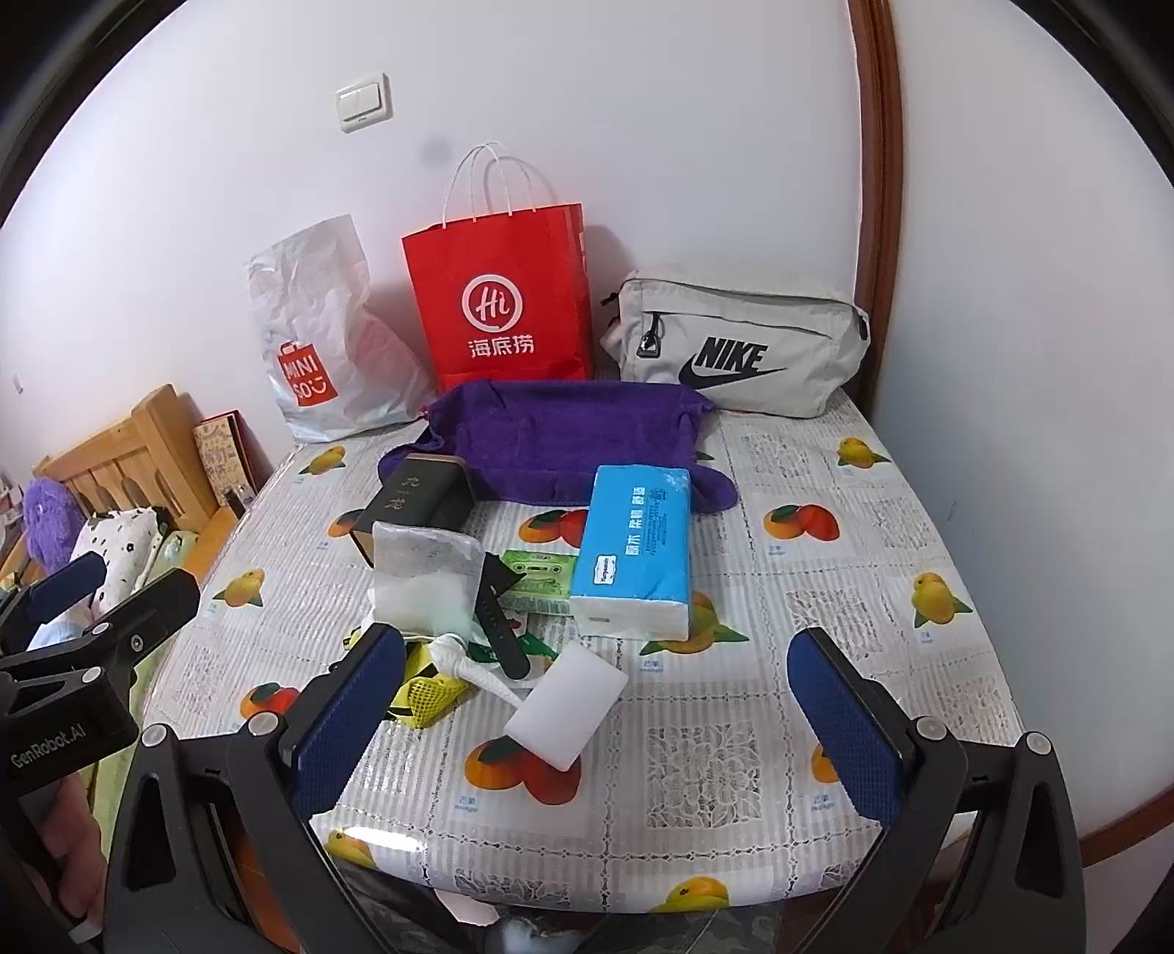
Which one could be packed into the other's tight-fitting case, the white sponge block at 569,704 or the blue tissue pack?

The white sponge block.

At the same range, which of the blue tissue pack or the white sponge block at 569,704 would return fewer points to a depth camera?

The white sponge block.

